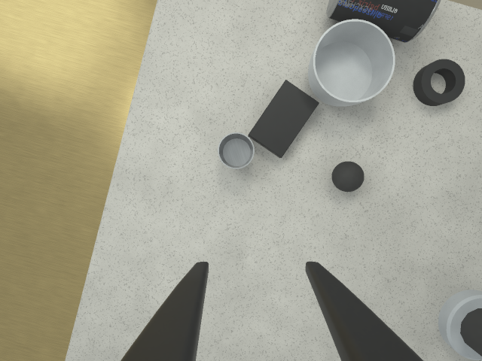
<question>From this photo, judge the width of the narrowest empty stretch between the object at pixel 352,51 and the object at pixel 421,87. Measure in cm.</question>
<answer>5.4</answer>
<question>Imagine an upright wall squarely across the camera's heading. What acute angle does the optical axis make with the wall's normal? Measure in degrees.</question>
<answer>87</answer>
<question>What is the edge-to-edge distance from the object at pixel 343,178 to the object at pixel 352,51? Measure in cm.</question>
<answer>7.0</answer>
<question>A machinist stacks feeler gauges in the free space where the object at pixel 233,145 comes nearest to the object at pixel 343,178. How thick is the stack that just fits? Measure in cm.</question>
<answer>10.6</answer>
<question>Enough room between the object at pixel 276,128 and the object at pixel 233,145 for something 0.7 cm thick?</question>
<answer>no</answer>
